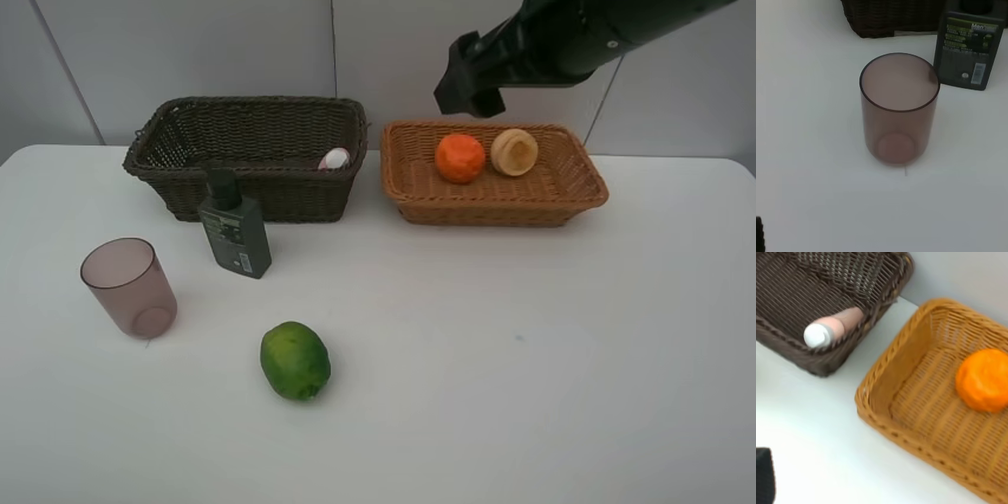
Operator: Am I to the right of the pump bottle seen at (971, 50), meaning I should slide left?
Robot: nope
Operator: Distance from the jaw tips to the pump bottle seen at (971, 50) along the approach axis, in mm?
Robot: 329
